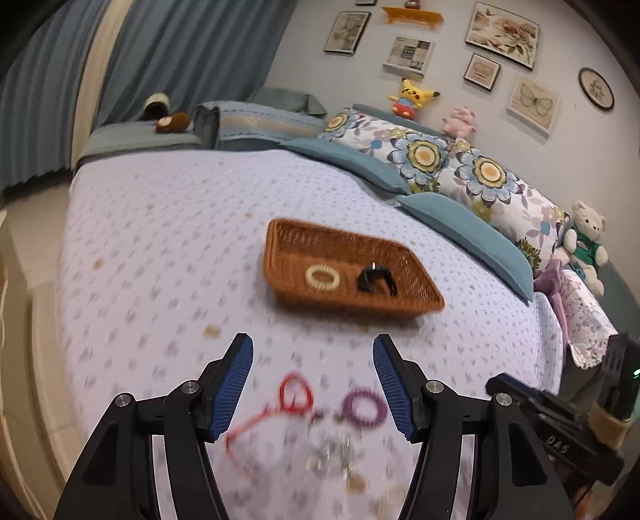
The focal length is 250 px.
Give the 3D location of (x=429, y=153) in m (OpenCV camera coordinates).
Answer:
(0.543, -0.573, 0.983)

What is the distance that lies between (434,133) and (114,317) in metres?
1.42

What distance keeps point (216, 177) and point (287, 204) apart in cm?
24.6

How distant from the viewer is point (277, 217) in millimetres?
557

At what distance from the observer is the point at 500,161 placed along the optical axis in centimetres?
93.6

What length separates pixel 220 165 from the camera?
75.6 cm

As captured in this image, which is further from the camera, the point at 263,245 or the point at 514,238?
the point at 514,238

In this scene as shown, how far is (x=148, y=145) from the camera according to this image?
0.86 metres

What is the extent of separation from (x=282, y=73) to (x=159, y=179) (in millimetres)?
1957

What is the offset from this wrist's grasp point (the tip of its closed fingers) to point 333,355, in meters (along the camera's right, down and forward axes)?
(0.024, 0.068, 0.169)

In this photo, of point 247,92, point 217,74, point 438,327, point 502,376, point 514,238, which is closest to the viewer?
point 502,376

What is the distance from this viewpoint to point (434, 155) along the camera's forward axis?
0.98m

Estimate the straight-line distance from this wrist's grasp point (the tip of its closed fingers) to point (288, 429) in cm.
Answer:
13.8

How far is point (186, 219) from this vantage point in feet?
1.42

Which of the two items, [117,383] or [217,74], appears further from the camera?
[217,74]

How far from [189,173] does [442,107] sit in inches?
53.90

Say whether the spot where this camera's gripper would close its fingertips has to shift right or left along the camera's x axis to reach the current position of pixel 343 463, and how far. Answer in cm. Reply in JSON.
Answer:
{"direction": "right", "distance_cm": 2.8}

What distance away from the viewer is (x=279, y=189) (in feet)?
2.31

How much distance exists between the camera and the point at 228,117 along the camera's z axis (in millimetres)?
916

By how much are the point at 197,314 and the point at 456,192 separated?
1.06m

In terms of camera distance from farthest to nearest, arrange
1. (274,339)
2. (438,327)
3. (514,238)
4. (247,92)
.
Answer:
(247,92) > (514,238) > (438,327) > (274,339)

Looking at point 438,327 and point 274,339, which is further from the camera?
point 438,327

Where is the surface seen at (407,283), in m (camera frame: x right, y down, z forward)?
(0.179, 0.017, 0.458)

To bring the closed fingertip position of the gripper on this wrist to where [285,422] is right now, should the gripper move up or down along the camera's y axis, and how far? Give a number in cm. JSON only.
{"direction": "down", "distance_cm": 10.9}

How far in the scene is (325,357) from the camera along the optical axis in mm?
293

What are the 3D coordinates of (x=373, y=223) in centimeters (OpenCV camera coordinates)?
(18.3, -16.0, 75.0)

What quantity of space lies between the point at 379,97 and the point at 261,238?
1456 millimetres
